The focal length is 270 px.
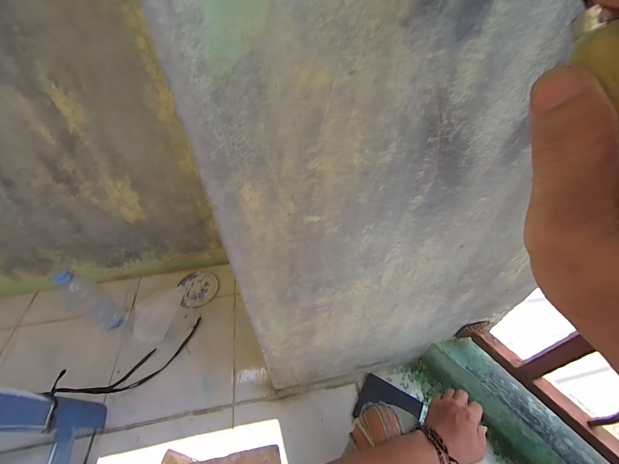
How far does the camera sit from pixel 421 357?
27.34 inches

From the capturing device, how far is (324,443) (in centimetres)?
58.8

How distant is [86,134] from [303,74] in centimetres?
60.7

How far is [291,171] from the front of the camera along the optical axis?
21.6 centimetres

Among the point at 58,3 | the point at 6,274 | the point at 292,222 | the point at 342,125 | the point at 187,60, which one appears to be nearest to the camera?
the point at 187,60

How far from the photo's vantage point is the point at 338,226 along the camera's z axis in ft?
0.903

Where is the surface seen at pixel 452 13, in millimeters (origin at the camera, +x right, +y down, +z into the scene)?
(87, -132, 162)

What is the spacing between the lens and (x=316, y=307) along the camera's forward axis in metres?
0.393

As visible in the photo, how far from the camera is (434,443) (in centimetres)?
39.5

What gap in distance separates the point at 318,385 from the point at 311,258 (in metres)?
0.503

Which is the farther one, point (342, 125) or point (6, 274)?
point (6, 274)

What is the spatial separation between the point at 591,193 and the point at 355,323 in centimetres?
41.1

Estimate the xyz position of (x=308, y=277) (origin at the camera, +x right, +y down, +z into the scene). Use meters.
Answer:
(-0.001, 0.056, 0.330)

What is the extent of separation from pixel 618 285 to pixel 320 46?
0.566 ft

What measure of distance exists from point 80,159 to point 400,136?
2.273 feet

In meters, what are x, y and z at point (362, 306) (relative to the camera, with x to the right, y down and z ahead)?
(0.084, 0.117, 0.421)

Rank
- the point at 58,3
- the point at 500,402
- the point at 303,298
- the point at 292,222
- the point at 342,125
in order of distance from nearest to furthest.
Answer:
1. the point at 342,125
2. the point at 292,222
3. the point at 303,298
4. the point at 58,3
5. the point at 500,402

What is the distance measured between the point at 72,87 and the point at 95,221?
346 mm

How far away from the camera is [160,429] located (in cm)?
61.0

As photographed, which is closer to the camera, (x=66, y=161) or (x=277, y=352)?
(x=277, y=352)

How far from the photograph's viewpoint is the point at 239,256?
10.77 inches

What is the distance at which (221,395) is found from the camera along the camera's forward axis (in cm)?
65.4

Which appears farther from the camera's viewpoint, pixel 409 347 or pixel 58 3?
pixel 409 347
